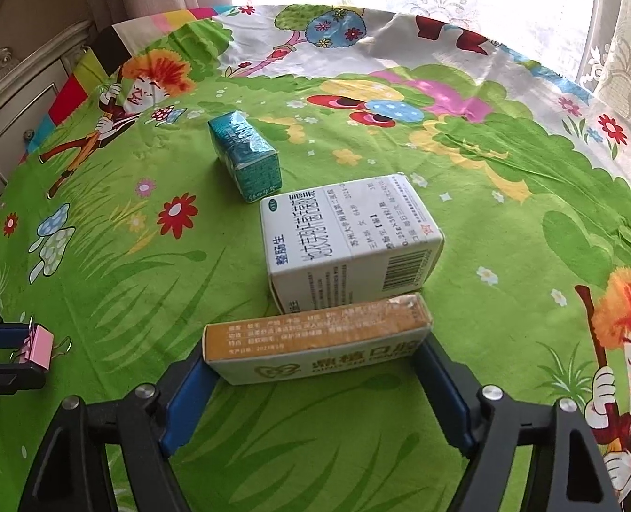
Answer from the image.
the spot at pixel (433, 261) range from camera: 11.5 cm
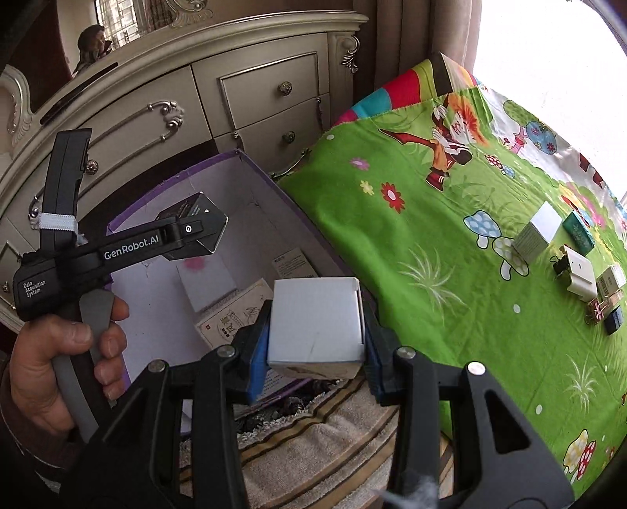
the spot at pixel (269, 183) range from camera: 27.8 cm
